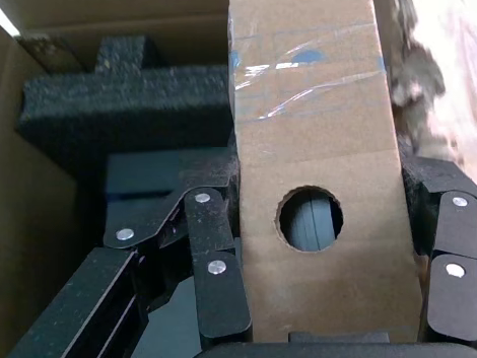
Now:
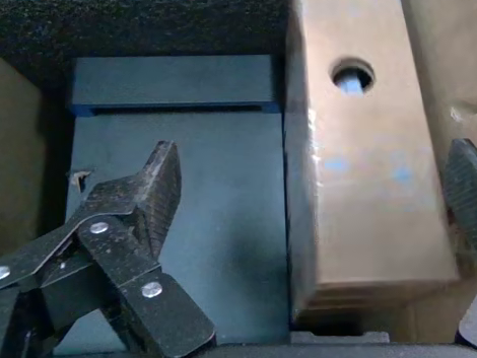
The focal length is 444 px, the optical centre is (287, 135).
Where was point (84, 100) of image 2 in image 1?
[115, 189]
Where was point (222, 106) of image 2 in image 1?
hidden
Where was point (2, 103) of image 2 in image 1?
[49, 195]
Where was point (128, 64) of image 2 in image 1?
[149, 157]
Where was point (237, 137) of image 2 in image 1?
hidden
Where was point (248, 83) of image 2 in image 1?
hidden
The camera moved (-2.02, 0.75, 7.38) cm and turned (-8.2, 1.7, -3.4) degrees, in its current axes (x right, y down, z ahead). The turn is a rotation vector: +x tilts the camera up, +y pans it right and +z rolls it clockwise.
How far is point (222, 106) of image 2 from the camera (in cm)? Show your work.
In image 1: hidden, so can't triangulate
Depth by eye ≈ 34.5 cm
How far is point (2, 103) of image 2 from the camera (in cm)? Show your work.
In image 1: (49, 195)
Lens distortion: small
With the camera's turn undone = (49, 195) rotated by (8.2, -1.7, 3.4) degrees = (32, 117)
Shift in x = 32 − 2 = 30 px
Pixels from centre = 32 − 287 = -255 px
Depth = (focal length × move right − pixels from centre × move ahead) / shift = (444 × (-2.02) − (-255) × 7.38) / 30 = (-896.88 − (-1881.9)) / 30 = 985.02 / 30 = 32.8 cm
